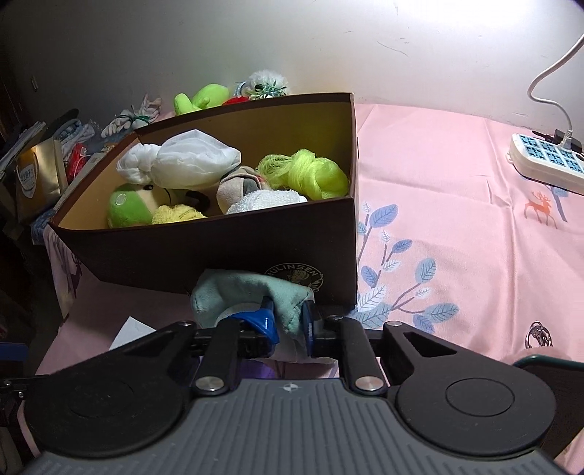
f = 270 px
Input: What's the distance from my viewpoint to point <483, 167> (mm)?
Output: About 316 mm.
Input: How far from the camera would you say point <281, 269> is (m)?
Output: Looks like 0.186 m.
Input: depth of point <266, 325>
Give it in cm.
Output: Looks like 10.8 cm.
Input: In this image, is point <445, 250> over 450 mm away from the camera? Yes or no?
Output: No.
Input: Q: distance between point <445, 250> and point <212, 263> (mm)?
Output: 216 mm
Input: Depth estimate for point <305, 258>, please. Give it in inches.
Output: Roughly 7.0 in.
